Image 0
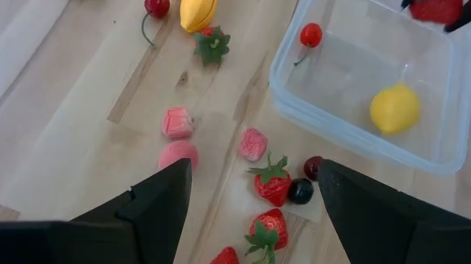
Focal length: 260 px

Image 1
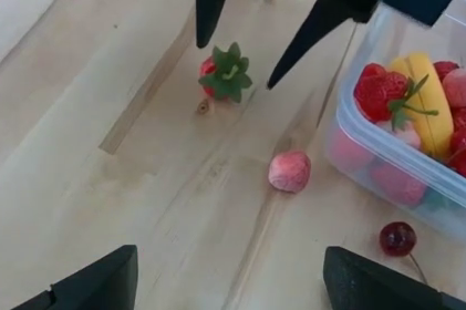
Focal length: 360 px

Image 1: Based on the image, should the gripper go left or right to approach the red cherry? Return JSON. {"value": "right"}
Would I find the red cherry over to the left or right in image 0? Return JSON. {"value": "right"}
